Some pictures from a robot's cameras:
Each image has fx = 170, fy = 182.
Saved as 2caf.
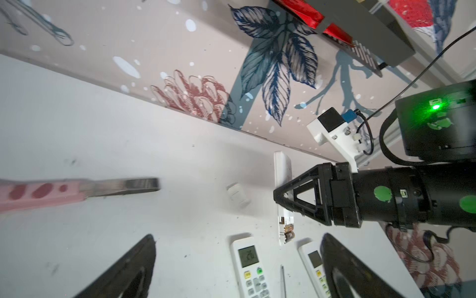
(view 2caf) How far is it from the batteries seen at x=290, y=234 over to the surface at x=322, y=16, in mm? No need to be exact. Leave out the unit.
321
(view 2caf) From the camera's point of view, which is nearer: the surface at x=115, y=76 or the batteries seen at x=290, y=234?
batteries seen at x=290, y=234
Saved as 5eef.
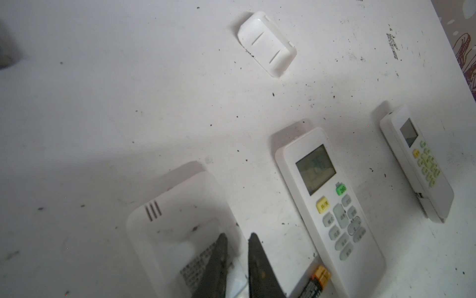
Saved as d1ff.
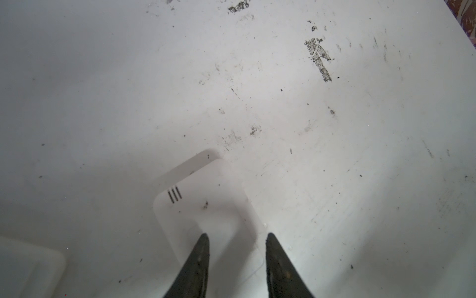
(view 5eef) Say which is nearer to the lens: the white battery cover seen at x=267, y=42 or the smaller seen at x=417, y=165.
white battery cover
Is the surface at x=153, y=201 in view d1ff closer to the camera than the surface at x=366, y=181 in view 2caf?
Yes.
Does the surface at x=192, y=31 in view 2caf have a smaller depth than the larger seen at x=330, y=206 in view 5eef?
No.
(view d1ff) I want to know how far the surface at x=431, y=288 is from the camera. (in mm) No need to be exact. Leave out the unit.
151
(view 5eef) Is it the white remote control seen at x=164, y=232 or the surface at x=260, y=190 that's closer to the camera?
white remote control seen at x=164, y=232
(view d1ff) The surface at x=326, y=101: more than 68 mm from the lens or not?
Yes.
